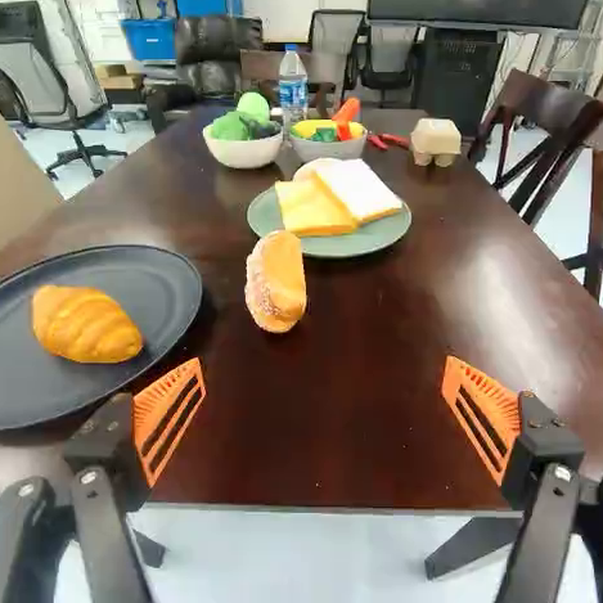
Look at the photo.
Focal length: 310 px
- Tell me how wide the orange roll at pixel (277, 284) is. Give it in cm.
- Approximately 5.9 cm.
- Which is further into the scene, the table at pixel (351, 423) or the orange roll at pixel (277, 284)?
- Farther: the orange roll
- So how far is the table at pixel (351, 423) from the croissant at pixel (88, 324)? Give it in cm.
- About 23.2 cm apart.
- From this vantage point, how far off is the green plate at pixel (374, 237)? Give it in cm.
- The depth is 44.8 cm.
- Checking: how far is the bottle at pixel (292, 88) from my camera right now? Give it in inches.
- It's 24.2 in away.
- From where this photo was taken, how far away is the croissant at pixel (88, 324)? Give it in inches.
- It's about 9.9 in away.
